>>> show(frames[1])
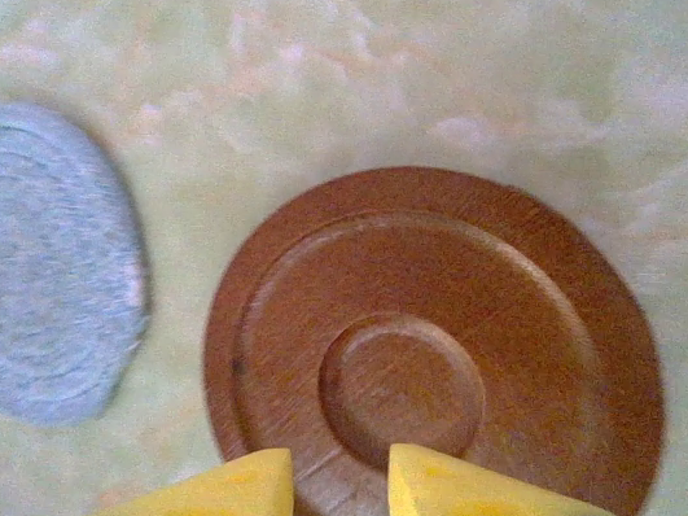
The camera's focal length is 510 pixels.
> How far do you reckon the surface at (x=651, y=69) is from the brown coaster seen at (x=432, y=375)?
About 79 mm
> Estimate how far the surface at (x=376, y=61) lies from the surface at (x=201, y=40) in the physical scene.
About 51 mm
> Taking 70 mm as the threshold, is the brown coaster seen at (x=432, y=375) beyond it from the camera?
Yes
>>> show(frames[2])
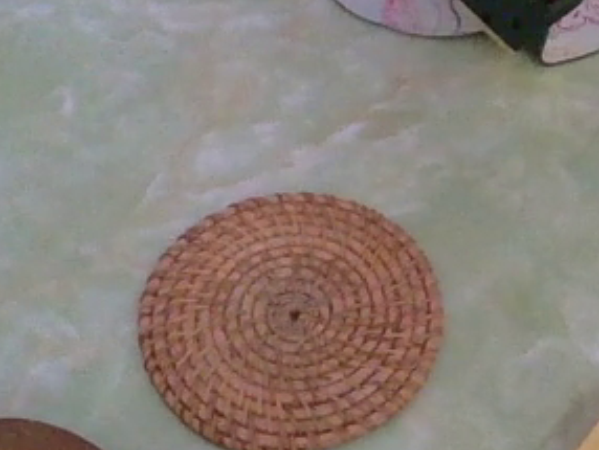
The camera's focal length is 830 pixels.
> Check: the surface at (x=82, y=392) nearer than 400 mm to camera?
Yes
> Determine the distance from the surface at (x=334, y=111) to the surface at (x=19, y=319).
About 149 mm
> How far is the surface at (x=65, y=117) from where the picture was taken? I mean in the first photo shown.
About 157 mm
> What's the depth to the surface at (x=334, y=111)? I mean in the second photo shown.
About 360 mm
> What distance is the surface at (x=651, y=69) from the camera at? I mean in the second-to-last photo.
About 103 mm
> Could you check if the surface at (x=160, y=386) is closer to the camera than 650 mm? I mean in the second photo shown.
Yes
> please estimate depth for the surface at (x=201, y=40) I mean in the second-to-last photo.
About 138 mm
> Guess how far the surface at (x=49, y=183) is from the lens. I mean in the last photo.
About 346 mm
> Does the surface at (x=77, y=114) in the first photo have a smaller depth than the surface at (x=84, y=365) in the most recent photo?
Yes
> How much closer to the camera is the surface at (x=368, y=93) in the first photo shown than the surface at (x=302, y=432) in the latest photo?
147 mm
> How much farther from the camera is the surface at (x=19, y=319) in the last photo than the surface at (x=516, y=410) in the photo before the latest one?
198 mm
